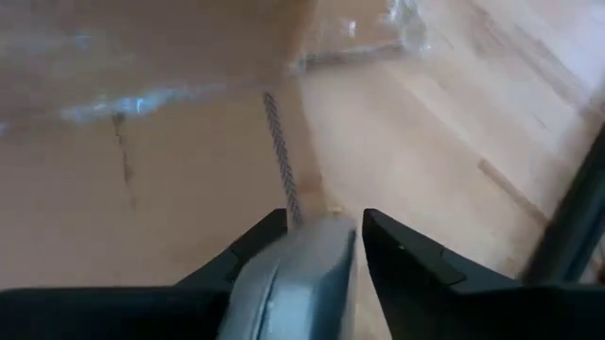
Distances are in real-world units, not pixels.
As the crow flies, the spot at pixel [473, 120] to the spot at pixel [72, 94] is 10.2 inches.
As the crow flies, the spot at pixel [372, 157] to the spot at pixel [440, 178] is 2.0 inches.
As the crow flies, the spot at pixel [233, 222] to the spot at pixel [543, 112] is 9.8 inches.
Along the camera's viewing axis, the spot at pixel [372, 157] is 8.0 inches out.
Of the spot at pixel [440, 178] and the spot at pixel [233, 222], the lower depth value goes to the spot at pixel [233, 222].
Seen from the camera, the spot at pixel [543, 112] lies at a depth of 9.4 inches.
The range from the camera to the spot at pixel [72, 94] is 6.8 inches.
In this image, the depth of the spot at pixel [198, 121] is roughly 7.3 inches.
